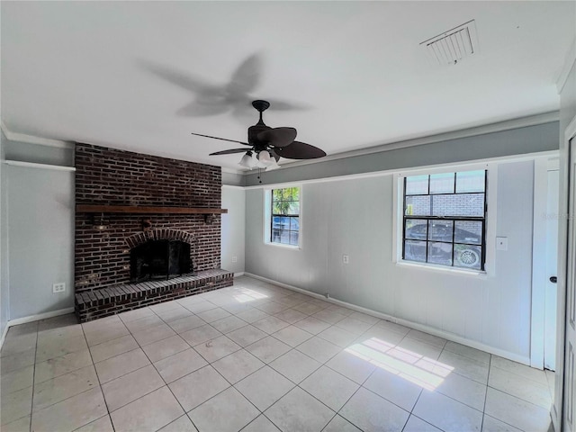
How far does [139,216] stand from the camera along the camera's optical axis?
4.21m

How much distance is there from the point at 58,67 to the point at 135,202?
2.77 m

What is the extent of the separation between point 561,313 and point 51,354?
4527 mm

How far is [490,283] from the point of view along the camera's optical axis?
2701 millimetres

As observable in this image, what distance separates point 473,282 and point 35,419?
13.6ft

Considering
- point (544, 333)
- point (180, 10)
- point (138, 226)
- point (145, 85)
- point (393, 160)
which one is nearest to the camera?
point (180, 10)

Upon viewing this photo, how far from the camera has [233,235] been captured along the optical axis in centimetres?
569

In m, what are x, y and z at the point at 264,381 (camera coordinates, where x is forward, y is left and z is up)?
(2.22, 0.22, -1.49)

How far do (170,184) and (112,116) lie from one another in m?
2.05

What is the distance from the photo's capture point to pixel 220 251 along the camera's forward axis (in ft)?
17.7

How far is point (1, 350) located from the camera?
2.60 m

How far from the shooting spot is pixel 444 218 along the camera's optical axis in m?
3.08

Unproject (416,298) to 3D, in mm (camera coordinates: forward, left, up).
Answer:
(3232, -1688, -1084)

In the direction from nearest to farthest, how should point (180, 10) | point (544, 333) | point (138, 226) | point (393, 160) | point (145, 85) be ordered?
point (180, 10)
point (145, 85)
point (544, 333)
point (393, 160)
point (138, 226)

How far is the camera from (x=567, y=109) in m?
1.67

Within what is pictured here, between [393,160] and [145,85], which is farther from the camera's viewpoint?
[393,160]

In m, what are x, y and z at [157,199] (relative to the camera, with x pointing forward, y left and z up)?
(4.44, 2.35, 0.30)

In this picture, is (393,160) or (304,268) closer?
(393,160)

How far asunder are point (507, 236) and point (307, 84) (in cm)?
259

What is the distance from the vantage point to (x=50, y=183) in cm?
345

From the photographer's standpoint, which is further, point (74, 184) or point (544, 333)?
point (74, 184)

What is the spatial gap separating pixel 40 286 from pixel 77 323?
786 millimetres

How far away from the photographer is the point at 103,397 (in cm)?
199
